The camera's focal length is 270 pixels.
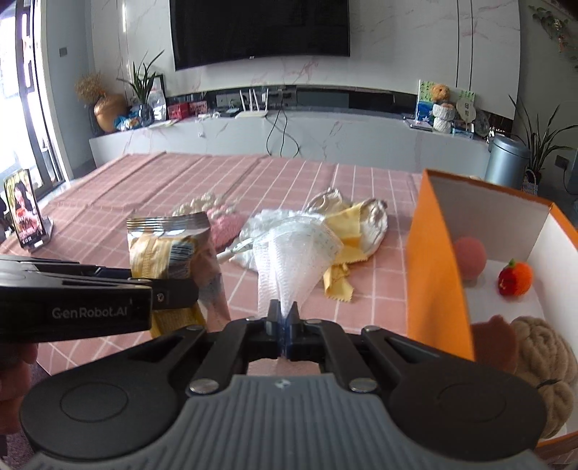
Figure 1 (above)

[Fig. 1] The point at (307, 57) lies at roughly 1438 mm from the camera.
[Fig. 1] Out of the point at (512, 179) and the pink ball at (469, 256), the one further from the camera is the point at (512, 179).
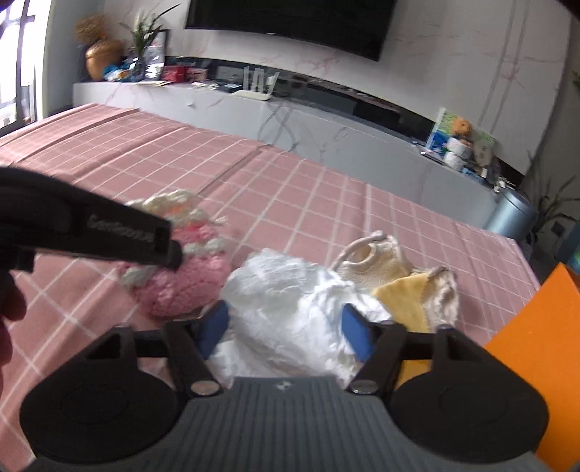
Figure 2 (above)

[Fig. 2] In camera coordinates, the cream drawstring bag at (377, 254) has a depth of 237 mm.
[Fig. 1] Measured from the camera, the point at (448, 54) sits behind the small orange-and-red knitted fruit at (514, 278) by 893 mm.
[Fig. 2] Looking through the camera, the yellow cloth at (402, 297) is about 213 mm away.
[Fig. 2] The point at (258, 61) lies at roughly 1403 mm from the camera.
